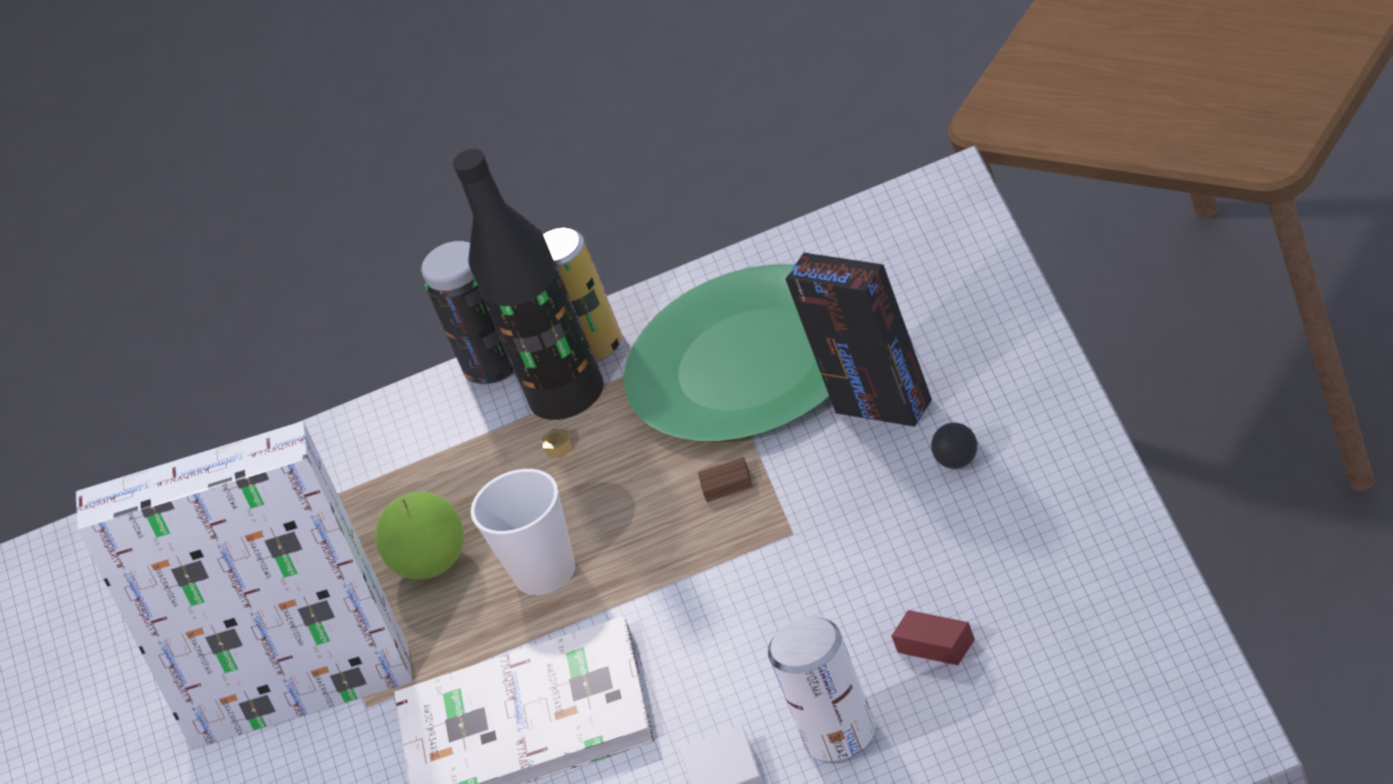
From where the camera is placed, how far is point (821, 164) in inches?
257.24

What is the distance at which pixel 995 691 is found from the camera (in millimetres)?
4588

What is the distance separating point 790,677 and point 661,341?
0.621m

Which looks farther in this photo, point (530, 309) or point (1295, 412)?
point (1295, 412)

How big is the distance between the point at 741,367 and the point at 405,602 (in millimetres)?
396

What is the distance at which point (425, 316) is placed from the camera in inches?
257.55

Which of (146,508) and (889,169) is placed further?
(889,169)

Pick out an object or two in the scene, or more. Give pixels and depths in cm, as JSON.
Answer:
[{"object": "box", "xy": [244, 585], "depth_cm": 471.4}, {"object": "bottle", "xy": [526, 299], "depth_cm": 492.5}]

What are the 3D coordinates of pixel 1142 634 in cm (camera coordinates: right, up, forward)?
(38.9, -21.1, 458.7)

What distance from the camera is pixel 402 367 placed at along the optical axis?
6.482 meters

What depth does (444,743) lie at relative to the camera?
4.715 m

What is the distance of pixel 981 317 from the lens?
4955 mm

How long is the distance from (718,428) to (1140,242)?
143.1 cm

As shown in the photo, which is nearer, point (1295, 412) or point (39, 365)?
point (1295, 412)

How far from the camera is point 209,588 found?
15.457ft

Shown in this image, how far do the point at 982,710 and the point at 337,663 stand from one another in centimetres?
61.4

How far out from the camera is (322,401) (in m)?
6.479

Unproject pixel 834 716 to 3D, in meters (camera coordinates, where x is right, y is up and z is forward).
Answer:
(0.119, -0.281, 4.541)
